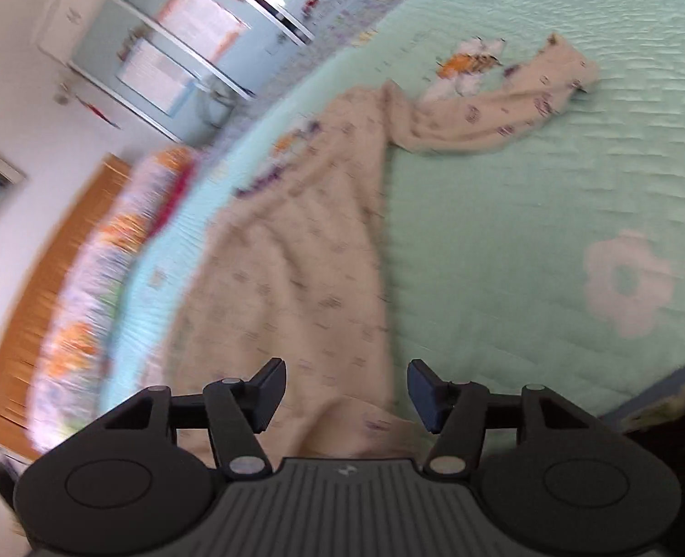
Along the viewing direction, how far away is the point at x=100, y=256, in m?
Maybe 1.035 m.
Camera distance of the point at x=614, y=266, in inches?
5.2 in from the camera.
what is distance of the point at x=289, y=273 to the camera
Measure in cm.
The depth is 32.7 cm.
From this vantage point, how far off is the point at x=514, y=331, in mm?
The depth is 161 mm.
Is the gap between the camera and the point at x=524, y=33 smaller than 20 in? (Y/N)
Y
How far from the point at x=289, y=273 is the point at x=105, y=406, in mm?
843 mm or so.
